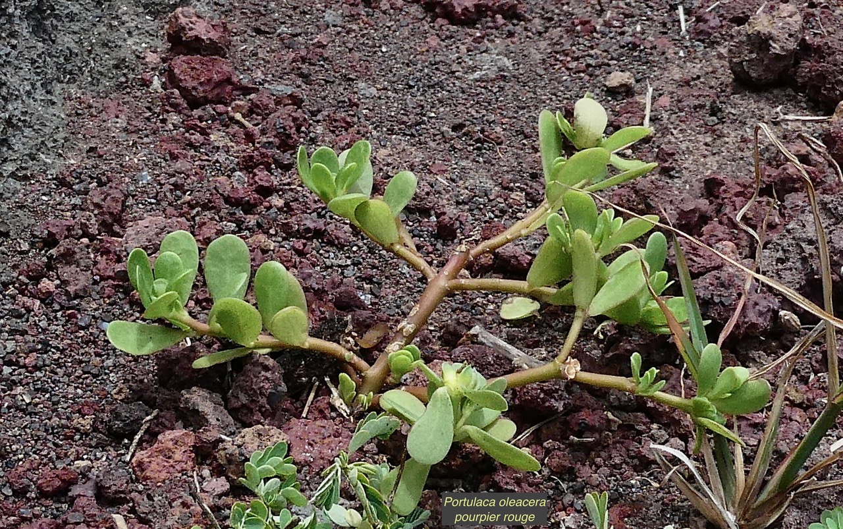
How far away does the dried grass blade at 774,423 sit from the point where this was shot?
A) 54.2 centimeters
B) 21.4 centimeters
C) 86.1 centimeters
D) 34.1 centimeters
D
Which of the leaf cluster at 223,294 and the porous lava rock at 196,33 is the camera farther from?
A) the porous lava rock
B) the leaf cluster
A
In three-dimensional space, how far apart are the point at 165,214 and the porous lava rock at 196,33?
A) 7.8 centimeters
B) 3.9 centimeters
C) 2.0 centimeters
D) 1.0 centimeters
A
